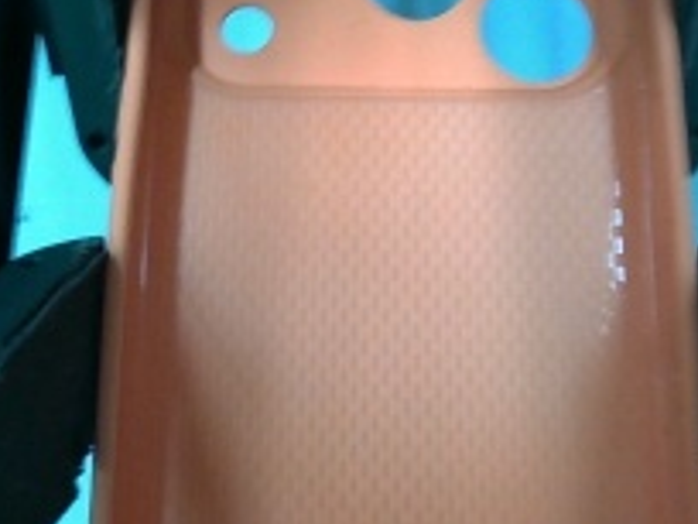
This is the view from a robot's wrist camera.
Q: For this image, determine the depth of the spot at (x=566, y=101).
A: 95 mm.
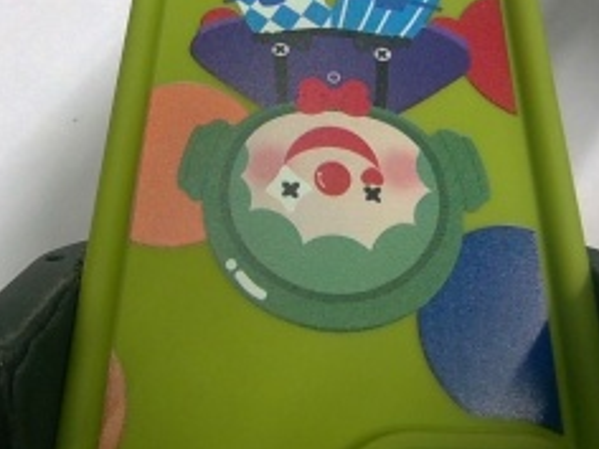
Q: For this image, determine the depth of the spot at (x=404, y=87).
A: 88 mm.
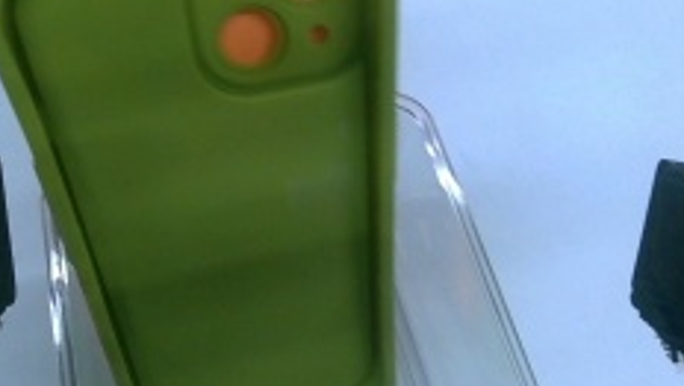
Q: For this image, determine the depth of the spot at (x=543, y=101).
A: 261 mm.
